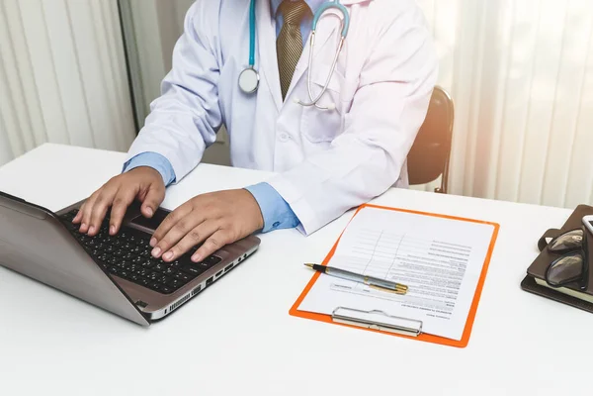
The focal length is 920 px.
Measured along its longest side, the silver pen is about 15 cm.
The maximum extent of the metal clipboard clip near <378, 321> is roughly 12 cm.
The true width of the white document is 24 cm.
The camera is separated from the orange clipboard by 118 cm.
